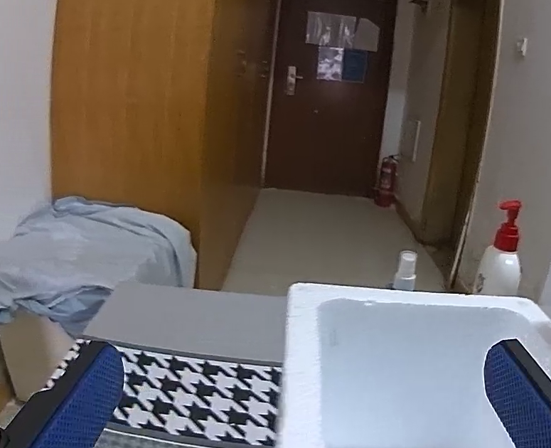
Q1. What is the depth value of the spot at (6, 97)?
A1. It's 3.7 ft away.

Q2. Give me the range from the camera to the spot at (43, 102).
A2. Roughly 4.4 ft from the viewpoint.

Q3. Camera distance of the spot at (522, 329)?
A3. The spot at (522, 329) sits about 0.8 ft away.

